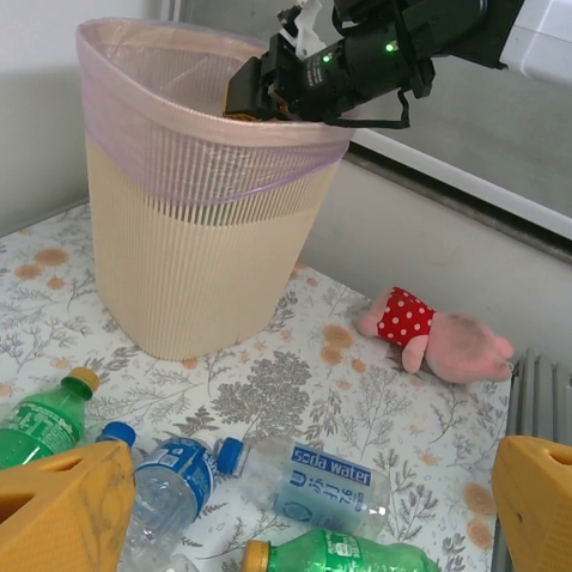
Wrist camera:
If the green bottle at (323, 551) and the small blue cap at (230, 451) swapped places, which one would move rightward in the picture, the small blue cap at (230, 451) or the green bottle at (323, 551)? The small blue cap
Does nudging the green bottle at (323, 551) on its left side, as the camera sees it, move it closer or farther, relative to the small blue cap at (230, 451)? Farther
With y growing downward, would a filter keeping objects whose y is greater than the y of the small blue cap at (230, 451) keep the green bottle at (323, 551)? Yes
